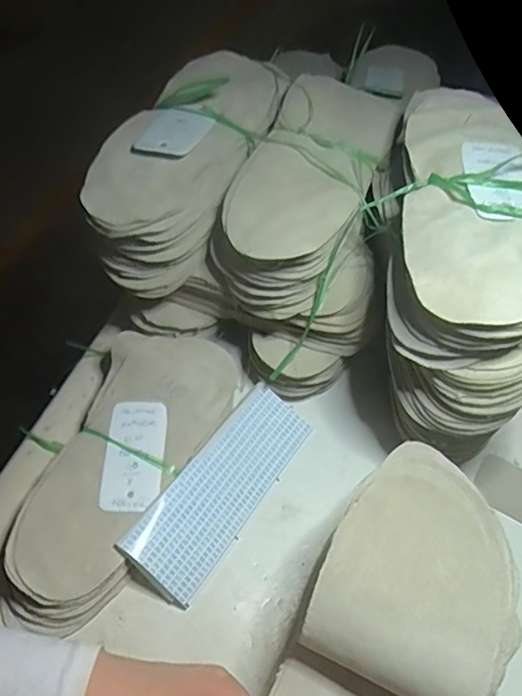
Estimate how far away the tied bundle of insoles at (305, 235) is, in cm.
55.4
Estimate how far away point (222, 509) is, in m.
0.49
